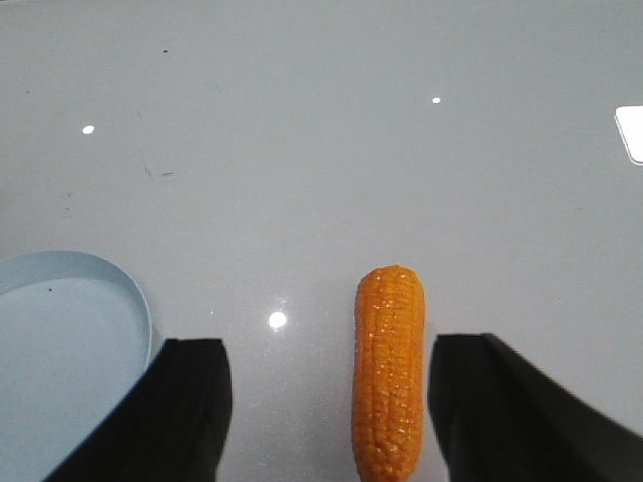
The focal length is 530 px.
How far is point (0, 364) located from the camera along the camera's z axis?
38.1 centimetres

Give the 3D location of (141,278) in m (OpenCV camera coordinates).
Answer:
(-0.142, 0.030, 0.418)

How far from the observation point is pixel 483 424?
86 millimetres

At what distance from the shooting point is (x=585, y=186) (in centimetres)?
41.9

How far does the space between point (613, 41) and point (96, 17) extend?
0.63 m

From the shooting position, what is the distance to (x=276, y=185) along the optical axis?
46.5cm

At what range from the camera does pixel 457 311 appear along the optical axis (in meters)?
0.36

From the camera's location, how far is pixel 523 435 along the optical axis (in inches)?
3.26

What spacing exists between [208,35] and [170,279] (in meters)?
0.36

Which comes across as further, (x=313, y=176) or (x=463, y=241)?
(x=313, y=176)

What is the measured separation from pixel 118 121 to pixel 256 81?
151mm

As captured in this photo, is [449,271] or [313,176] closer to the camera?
[449,271]

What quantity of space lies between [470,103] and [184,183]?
278 millimetres

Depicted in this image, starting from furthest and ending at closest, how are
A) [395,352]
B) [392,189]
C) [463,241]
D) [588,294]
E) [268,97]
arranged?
[268,97]
[392,189]
[463,241]
[588,294]
[395,352]

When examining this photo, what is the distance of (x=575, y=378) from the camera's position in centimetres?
32.5

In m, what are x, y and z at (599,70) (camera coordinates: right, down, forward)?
(0.264, -0.162, 0.507)

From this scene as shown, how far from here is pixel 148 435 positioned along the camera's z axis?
81 mm

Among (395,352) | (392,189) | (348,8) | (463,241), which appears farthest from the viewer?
(348,8)

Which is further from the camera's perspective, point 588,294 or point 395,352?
point 588,294

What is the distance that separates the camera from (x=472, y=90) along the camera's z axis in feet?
1.68

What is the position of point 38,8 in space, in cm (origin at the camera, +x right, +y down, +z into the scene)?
(-40.9, -33.6, 76.0)

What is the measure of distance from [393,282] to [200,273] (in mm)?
163

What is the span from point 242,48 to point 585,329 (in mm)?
472
